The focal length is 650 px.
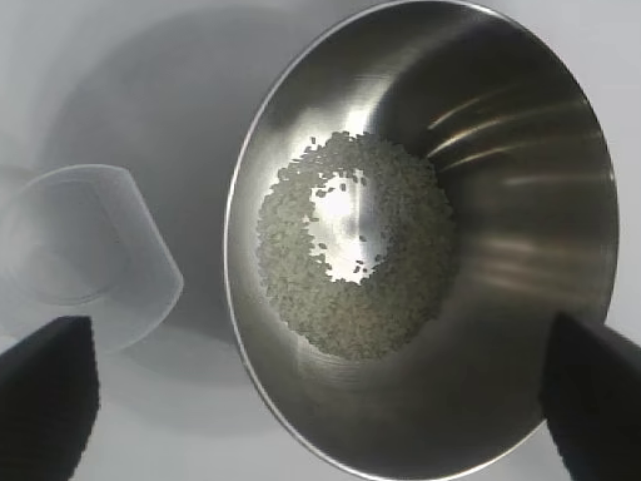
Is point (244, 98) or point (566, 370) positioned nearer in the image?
point (566, 370)

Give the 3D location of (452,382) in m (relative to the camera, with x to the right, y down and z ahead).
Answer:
(0.070, 0.075, 0.347)

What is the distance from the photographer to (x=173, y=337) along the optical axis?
0.34 metres

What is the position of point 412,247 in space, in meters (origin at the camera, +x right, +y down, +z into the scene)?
(0.053, 0.004, 0.376)

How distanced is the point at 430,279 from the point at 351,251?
5.1cm

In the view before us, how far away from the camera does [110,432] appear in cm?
33.2

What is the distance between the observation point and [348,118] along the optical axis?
35.6cm

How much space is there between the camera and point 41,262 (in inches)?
12.27

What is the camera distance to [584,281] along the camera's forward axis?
12.72 inches

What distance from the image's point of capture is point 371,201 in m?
0.37

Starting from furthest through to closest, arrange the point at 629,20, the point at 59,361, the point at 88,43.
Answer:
the point at 629,20
the point at 88,43
the point at 59,361

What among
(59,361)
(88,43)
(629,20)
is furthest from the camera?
(629,20)

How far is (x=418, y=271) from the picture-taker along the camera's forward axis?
0.38 m

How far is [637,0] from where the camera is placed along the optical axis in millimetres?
449

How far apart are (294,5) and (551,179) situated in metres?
0.17

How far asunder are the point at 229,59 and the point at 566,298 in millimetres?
215

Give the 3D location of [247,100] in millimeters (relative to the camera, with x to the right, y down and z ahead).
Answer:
(-40, -76, 350)

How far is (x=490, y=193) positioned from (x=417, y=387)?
11.2 cm

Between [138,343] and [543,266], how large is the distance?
213 mm

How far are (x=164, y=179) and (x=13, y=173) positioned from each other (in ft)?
0.23

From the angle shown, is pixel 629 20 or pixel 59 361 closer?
pixel 59 361

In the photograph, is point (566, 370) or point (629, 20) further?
point (629, 20)

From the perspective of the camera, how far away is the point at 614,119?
0.44 metres
